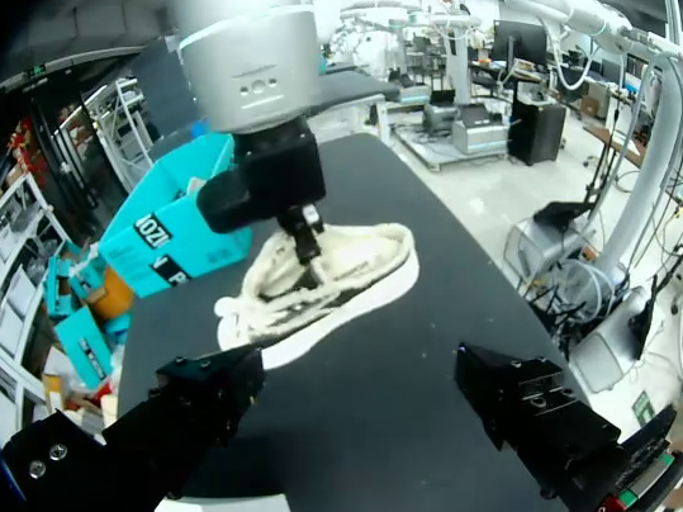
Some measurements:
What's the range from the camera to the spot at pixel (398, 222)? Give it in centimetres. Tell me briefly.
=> 45.1 centimeters.
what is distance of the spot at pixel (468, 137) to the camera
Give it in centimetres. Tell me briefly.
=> About 166.4 centimeters.
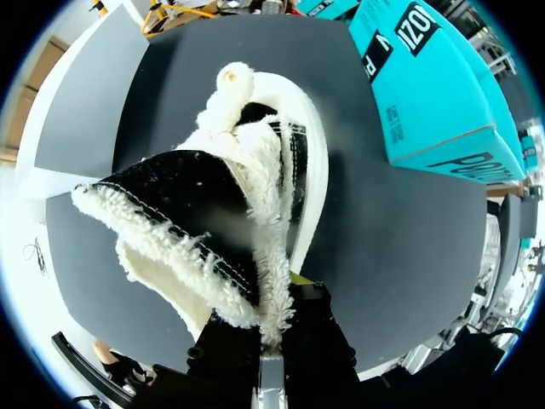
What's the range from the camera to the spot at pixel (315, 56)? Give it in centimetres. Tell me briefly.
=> 19.5 centimeters.
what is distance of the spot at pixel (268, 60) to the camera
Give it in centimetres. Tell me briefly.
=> About 19.3 centimeters.
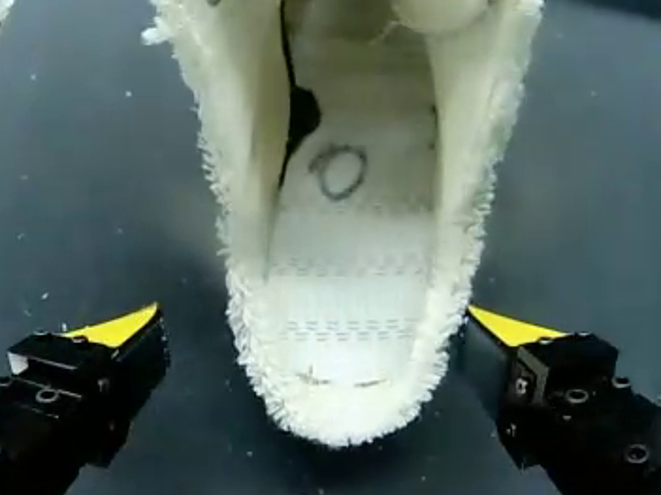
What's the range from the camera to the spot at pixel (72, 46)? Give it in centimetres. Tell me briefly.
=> 18.1 centimeters.
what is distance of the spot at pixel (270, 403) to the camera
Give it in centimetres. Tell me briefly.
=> About 10.4 centimeters.
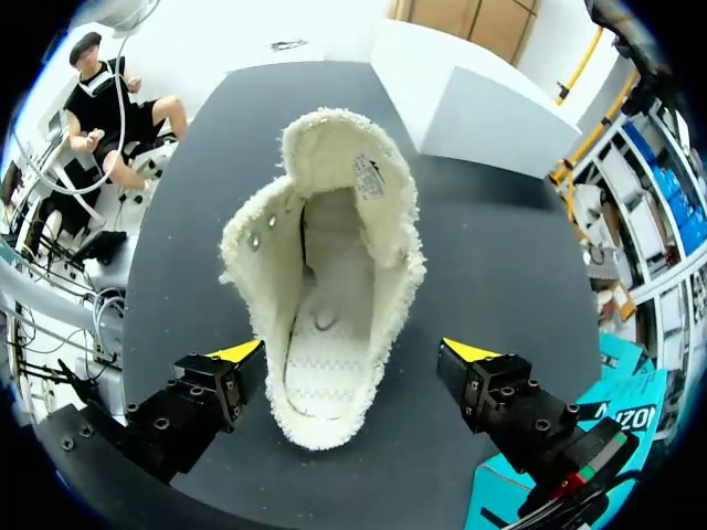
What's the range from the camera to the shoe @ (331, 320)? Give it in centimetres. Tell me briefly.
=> 18.0 centimeters.
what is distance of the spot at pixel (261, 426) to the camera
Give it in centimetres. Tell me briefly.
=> About 14.6 centimeters.
